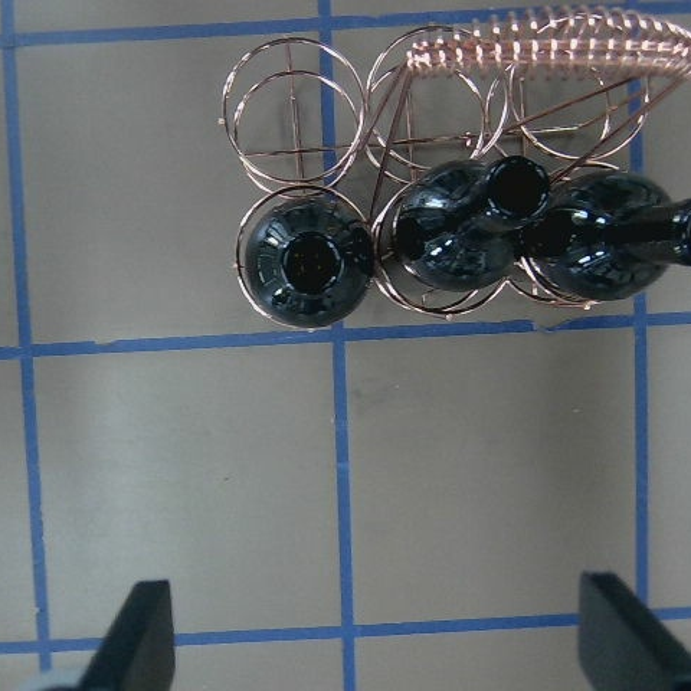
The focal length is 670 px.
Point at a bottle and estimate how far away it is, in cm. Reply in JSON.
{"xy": [459, 216], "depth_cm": 32.0}
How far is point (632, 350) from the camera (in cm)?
52.3
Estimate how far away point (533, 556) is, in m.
0.532
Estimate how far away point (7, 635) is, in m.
0.533
